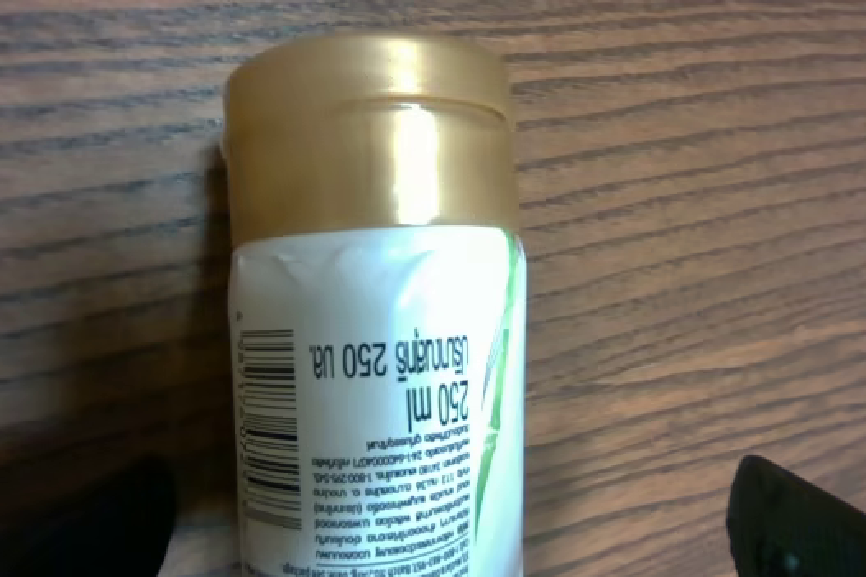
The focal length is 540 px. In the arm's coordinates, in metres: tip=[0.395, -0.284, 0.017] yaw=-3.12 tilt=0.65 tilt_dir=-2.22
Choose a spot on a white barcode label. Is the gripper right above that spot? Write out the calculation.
White barcode label: at (270, 474)
Where the gripper would land: (438, 486)
Offset right in the picture: about -0.030 m
Offset up in the picture: about 0.009 m
Picture right, in the arm's axes = (cos(yaw), sin(yaw)) = (cos(-3.12), sin(-3.12)) = (-1.000, -0.022)
Picture up, in the arm's axes = (-sin(yaw), cos(yaw)) = (0.022, -1.000)
Move = offset right * picture right + offset up * picture up = -0.030 * (-1.000, -0.022) + 0.009 * (0.022, -1.000) = (0.030, -0.008) m
Target = tip + move = (0.395, -0.284) + (0.030, -0.008) = (0.425, -0.292) m
Distance to move = sqrt(0.030^2 + (-0.008)^2) = 0.031 m
Lined up (within 0.02 m)? 0.031 >= 0.02, so no
